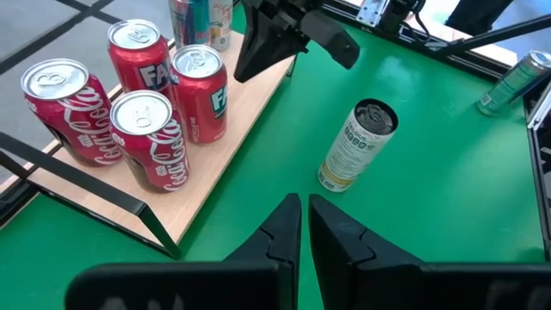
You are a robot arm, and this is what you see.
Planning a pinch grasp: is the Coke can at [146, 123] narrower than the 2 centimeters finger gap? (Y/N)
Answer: N
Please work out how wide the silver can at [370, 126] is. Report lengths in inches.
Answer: 2.1 inches
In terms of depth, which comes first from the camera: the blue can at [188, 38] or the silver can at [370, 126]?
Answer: The silver can
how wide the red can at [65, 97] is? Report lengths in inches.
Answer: 2.6 inches
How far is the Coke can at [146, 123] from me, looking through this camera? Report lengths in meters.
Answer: 0.250 meters
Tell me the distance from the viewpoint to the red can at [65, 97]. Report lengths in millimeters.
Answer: 251 millimeters
